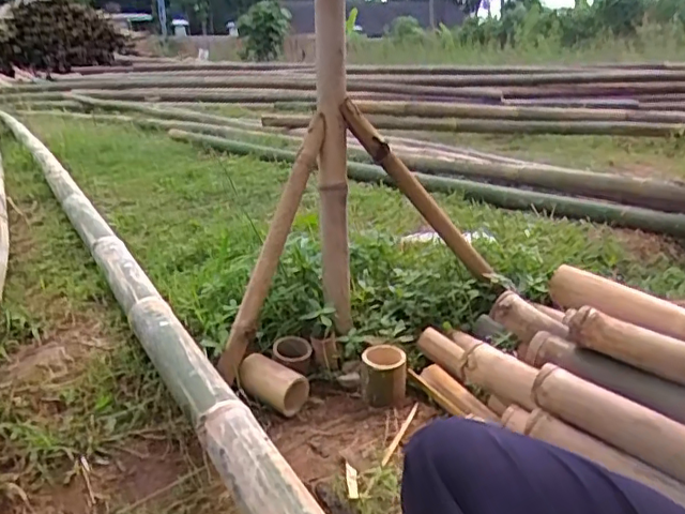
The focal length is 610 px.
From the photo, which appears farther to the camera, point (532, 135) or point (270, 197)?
point (532, 135)

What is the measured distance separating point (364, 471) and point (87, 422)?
480mm

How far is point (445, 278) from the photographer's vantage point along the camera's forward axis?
1.314 m

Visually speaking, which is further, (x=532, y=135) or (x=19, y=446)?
(x=532, y=135)

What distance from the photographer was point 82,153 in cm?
252.4

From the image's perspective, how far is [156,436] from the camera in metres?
1.037

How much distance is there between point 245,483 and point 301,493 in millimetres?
74

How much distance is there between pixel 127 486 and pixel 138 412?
0.148 meters

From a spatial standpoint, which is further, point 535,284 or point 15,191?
point 15,191

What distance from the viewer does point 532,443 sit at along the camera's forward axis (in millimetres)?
498

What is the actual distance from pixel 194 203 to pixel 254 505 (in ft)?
4.384

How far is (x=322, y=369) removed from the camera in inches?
46.49

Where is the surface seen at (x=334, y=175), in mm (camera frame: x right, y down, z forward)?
(-15, -153, 1140)

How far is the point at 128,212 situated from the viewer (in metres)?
1.904

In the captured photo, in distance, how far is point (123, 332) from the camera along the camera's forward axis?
1242mm

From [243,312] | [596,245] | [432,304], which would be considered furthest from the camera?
[596,245]

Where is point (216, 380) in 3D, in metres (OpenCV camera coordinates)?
(-0.196, 0.192, 0.951)

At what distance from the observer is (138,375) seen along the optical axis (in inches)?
44.92

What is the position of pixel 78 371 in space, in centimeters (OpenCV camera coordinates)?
(-48.9, 21.1, 113.3)

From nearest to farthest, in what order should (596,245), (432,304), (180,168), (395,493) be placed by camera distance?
(395,493) < (432,304) < (596,245) < (180,168)

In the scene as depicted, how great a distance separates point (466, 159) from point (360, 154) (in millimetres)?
393

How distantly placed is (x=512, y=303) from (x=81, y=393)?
80.0cm

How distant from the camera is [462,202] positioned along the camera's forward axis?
1959 millimetres
